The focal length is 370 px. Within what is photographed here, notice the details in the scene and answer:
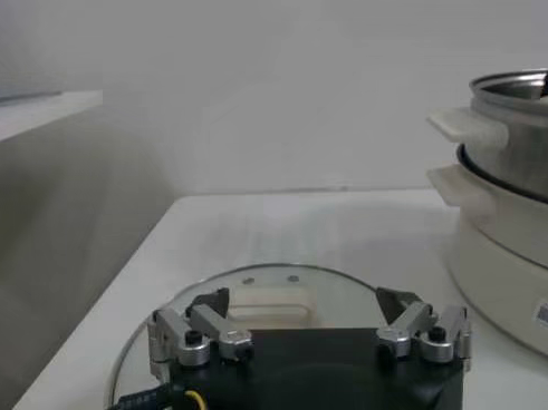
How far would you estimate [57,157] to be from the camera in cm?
69.8

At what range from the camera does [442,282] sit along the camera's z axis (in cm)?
42.4

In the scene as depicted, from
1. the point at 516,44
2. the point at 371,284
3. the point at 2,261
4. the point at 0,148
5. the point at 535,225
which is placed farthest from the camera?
the point at 2,261

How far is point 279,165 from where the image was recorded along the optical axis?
67.6cm

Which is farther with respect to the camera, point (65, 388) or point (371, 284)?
point (371, 284)

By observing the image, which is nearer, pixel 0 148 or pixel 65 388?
pixel 65 388

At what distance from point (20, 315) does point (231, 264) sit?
68.4 cm

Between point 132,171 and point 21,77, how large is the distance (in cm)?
23.6

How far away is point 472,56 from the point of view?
57.6 cm

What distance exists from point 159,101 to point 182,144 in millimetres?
82

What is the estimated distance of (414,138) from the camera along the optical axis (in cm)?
63.8

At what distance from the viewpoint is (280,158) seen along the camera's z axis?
2.199ft

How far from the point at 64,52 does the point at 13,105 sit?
191mm

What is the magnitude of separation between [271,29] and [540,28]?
1.374 ft

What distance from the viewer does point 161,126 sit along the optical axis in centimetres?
66.1

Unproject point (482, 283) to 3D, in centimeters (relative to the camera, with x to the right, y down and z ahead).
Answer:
(20.7, 7.8, 35.4)

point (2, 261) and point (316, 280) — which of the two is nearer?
point (316, 280)

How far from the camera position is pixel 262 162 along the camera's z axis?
2.218 ft

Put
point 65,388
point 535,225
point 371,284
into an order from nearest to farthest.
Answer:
point 535,225
point 65,388
point 371,284

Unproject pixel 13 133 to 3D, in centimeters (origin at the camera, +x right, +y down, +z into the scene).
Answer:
(-26.9, -7.4, 38.5)

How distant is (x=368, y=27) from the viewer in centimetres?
56.9

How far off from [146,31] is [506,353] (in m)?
0.649

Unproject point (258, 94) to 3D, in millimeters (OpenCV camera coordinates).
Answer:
(-26, -188, 625)
